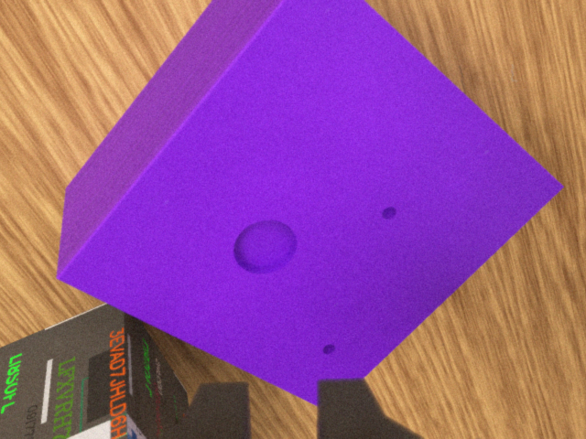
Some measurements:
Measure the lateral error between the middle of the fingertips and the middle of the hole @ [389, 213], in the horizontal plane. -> 5 centimetres.
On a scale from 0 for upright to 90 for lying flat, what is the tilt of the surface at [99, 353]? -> 0°.
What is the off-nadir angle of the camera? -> 34°.
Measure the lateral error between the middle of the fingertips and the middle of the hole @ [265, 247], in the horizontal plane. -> 3 centimetres.
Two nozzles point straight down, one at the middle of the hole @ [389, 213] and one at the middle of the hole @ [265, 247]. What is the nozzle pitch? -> 4 centimetres.
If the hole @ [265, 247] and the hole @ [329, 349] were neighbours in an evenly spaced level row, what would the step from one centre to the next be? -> 5 centimetres.
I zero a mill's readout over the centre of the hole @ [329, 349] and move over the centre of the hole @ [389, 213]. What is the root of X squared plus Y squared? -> 5 centimetres.
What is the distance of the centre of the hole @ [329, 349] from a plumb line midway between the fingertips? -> 8 centimetres.
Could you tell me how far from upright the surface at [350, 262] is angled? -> 90°.
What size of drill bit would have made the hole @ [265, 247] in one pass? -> 2 centimetres.
